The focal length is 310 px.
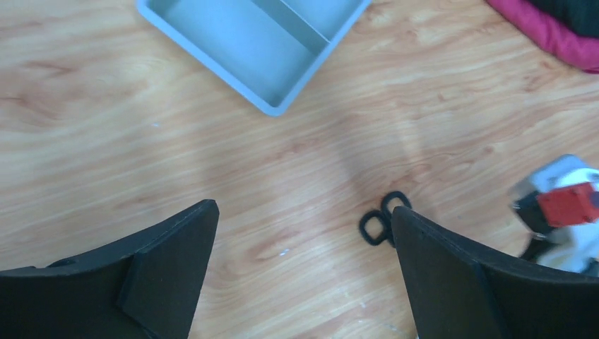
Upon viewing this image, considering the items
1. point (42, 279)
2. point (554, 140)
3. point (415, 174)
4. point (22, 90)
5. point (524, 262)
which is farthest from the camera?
point (554, 140)

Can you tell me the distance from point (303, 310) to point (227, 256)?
8.9 centimetres

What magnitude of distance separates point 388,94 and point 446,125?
0.076 metres

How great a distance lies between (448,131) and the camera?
337 mm

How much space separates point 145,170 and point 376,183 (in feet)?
0.714

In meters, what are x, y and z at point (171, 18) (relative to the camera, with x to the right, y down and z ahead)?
(-0.121, -0.139, 0.273)

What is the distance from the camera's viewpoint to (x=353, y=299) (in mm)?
302

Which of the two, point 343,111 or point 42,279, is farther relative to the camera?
point 343,111

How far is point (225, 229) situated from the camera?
0.906 ft

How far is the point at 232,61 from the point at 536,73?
0.364 meters

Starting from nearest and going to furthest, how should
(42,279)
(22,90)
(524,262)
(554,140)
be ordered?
(42,279) < (524,262) < (22,90) < (554,140)

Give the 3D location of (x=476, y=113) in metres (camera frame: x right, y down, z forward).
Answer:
(0.197, -0.068, 0.347)

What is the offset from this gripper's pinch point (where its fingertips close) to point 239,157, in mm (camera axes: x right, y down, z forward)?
(-60, -32, 133)

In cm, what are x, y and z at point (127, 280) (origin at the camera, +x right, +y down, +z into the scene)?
(-4.6, 2.8, 7.8)

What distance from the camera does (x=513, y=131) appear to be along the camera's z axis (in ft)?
1.174

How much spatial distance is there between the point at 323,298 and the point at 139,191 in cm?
19.5

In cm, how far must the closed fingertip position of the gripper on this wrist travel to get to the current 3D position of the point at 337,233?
16.0

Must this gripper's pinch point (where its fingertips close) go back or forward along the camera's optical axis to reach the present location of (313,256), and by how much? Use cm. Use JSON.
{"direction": "forward", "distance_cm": 14.5}

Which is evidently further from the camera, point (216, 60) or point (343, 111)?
point (343, 111)

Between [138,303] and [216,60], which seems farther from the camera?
[216,60]

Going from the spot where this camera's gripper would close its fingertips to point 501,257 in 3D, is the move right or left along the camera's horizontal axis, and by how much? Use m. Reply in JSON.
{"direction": "right", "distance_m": 0.056}

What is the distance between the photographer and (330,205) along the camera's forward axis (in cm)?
30.0

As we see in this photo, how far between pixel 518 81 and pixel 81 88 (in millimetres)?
461

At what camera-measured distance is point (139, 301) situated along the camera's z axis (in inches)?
3.28

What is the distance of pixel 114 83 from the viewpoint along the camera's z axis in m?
0.260

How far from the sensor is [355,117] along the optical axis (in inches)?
12.26

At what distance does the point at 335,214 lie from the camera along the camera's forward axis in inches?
11.87
